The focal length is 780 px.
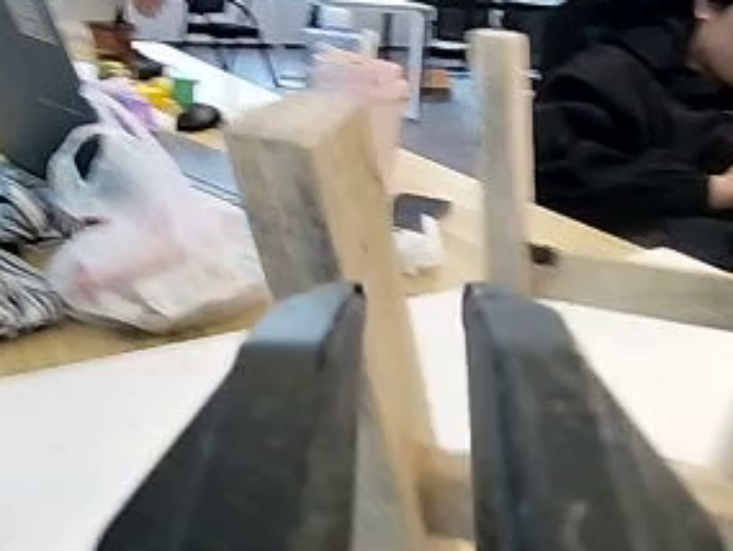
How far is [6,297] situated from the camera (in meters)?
0.55

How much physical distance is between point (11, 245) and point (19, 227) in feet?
0.05

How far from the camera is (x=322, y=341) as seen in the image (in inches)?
3.14

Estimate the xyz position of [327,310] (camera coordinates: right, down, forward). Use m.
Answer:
(-0.004, 0.004, 0.088)

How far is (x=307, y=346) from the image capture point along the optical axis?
0.08m

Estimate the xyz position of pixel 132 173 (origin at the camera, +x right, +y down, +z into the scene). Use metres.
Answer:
(-0.175, -0.076, 0.583)

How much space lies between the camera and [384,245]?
144 mm

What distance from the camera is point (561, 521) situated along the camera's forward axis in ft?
0.20

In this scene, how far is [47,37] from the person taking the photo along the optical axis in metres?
0.63

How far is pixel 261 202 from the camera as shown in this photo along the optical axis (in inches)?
5.15

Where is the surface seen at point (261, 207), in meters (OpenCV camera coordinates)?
(-0.018, -0.012, 0.131)

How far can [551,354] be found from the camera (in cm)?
7.7

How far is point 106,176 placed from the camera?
59.4 centimetres
